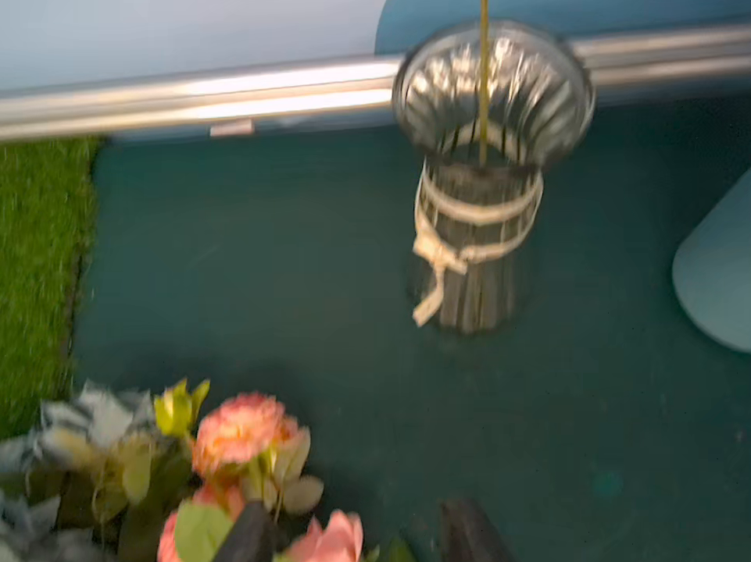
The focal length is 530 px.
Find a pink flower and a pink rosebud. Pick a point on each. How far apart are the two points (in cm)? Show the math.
Pink flower: at (325, 553), depth: about 32.4 cm
Pink rosebud: at (247, 427), depth: about 36.0 cm
Gap across the image: about 8.2 cm
Depth gap = 36.0 - 32.4 = 3.6 cm
Distance = sqrt(gap across the image^2 + depth gap^2) = sqrt(8.2^2 + 3.6^2) = 9.0 cm
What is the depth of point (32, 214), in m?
0.55
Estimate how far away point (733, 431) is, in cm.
37.2
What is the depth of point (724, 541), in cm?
34.2
